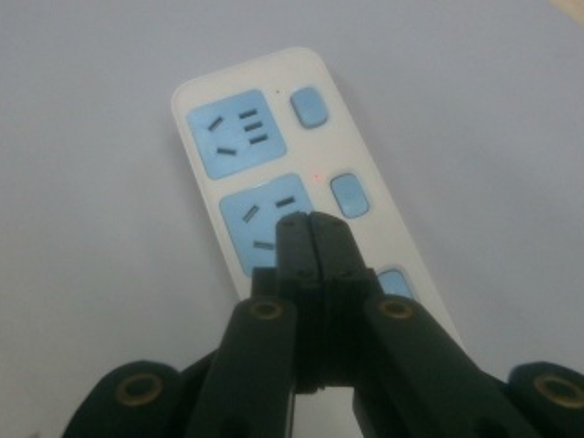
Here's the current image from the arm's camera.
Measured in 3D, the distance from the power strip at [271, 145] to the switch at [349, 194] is 0.038 m.
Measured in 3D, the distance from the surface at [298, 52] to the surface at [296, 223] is 0.103 m.
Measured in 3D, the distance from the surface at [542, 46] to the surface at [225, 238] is 0.205 m.
